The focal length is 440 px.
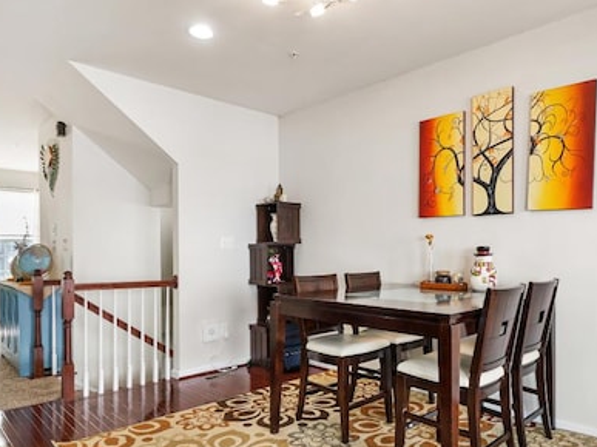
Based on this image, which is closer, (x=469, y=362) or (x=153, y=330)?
(x=469, y=362)

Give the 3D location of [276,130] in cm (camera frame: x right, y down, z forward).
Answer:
(-21, -99, 484)

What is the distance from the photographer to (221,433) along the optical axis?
8.81ft

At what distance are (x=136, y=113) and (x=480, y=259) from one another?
3029 mm

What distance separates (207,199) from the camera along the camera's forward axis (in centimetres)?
430

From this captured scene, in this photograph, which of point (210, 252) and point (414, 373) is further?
point (210, 252)

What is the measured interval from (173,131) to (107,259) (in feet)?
5.90

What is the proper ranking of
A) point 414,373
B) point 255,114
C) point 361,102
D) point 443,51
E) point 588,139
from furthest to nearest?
point 255,114 → point 361,102 → point 443,51 → point 588,139 → point 414,373

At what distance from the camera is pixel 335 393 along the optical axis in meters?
3.00

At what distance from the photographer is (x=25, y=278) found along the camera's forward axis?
17.0 feet

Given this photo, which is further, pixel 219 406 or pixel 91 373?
pixel 91 373

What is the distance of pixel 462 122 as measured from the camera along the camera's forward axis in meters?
3.12

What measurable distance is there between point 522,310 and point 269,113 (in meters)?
3.41

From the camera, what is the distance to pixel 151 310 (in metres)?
4.93

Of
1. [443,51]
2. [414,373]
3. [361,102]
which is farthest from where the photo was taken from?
[361,102]

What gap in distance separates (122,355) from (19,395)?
108 cm

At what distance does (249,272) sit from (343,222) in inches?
45.4

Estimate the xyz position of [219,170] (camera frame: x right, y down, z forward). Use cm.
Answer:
(-74, -50, 440)

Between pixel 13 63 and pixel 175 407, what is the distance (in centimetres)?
288

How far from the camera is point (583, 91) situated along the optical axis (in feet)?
8.15

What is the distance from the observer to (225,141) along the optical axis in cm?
445

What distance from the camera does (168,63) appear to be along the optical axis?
3582mm

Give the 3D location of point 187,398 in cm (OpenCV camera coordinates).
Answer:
(-85, 136, 344)
